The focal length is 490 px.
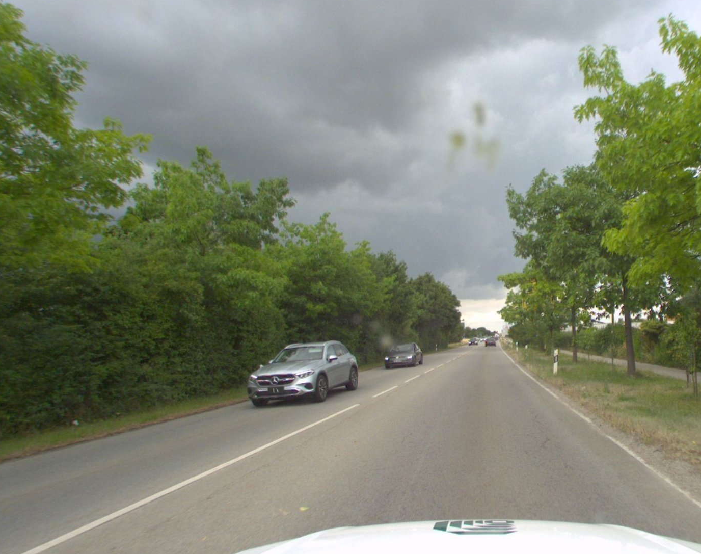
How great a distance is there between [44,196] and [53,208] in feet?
1.17

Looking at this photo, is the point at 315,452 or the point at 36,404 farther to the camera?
the point at 36,404

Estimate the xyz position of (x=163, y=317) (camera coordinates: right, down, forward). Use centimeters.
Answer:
(-506, 123, 1572)

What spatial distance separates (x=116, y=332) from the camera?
560 inches

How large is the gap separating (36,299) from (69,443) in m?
5.21

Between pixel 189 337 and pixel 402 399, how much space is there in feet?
26.0

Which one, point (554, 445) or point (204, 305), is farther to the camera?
point (204, 305)

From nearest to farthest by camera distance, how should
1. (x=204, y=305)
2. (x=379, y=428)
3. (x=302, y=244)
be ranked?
(x=379, y=428) → (x=204, y=305) → (x=302, y=244)

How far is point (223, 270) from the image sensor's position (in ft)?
58.9

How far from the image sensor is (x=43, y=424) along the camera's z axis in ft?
39.3

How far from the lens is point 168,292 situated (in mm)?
16021

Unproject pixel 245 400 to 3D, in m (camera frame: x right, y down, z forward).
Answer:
(-2.79, 3.49, 14.75)

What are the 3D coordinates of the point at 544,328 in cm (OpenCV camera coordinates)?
(1536, 391, 3666)

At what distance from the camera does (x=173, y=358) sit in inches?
636

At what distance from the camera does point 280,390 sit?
1350cm

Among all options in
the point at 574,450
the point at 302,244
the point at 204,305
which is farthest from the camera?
the point at 302,244

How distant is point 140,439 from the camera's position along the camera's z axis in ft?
30.2

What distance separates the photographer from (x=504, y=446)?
6137mm

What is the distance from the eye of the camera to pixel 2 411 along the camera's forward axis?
439 inches

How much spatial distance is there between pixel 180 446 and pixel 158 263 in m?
8.63

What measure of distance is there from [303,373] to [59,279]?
617 cm

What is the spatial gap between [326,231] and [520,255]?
1391 cm

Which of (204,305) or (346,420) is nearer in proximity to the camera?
(346,420)
